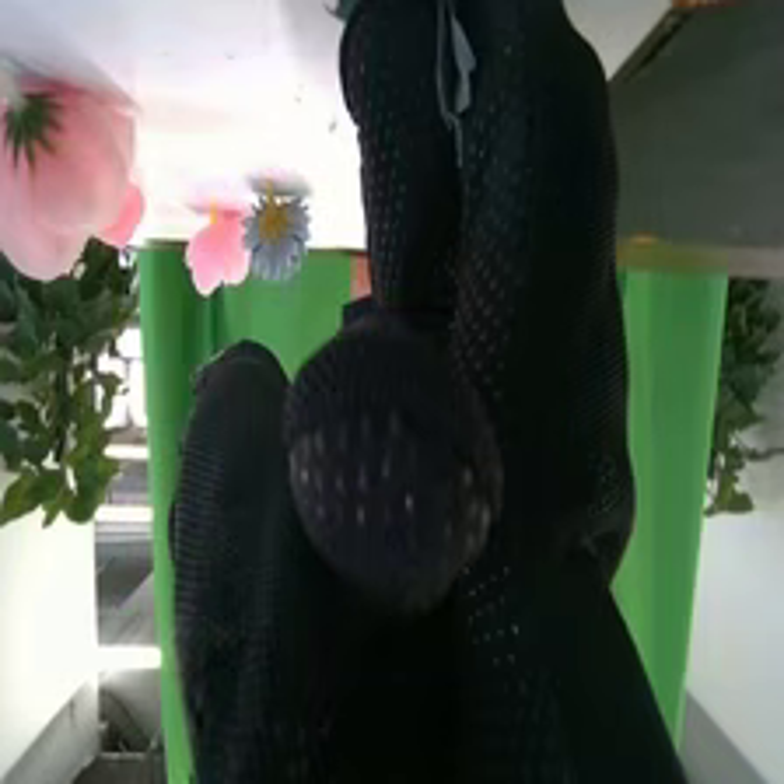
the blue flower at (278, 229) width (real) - 3.0 cm.
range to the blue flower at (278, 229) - 20.3 cm.
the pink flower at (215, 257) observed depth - 25.0 cm.
